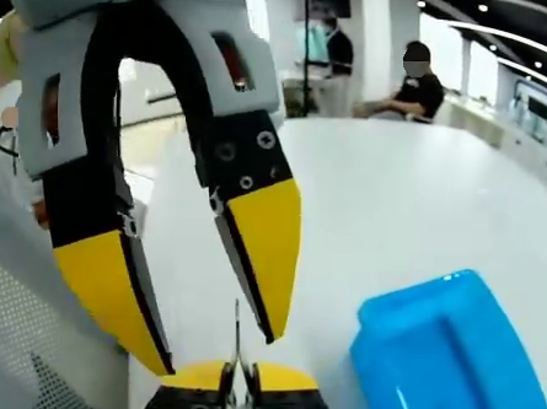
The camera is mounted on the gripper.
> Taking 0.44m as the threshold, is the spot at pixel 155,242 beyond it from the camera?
No.
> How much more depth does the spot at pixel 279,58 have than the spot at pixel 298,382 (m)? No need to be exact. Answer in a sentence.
It's 3.44m deeper.
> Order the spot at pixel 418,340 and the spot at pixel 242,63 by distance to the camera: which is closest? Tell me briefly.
Should be the spot at pixel 242,63.
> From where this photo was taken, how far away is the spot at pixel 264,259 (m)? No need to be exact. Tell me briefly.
Estimated at 0.07m.
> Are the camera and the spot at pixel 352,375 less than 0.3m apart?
Yes.
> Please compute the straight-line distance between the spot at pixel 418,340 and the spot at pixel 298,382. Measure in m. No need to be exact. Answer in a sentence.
It comes to 0.15m.
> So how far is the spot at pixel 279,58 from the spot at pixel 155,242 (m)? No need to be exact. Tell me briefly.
Just about 3.98m.
